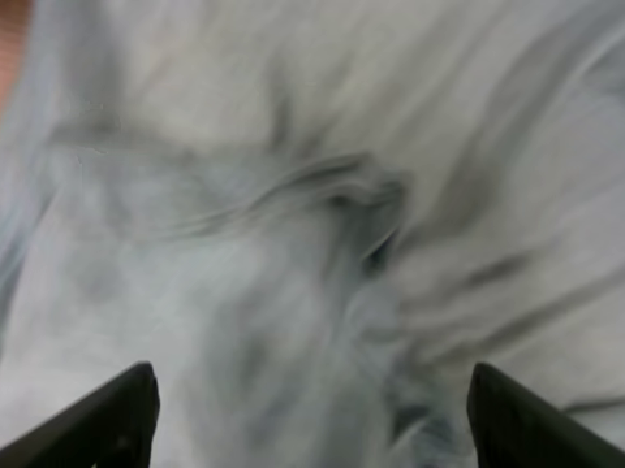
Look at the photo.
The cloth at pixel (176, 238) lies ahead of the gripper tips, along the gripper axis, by 0.066 m.
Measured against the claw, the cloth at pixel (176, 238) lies left.
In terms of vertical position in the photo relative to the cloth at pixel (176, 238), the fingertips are further down.
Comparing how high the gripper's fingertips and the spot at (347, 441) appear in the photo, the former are higher.
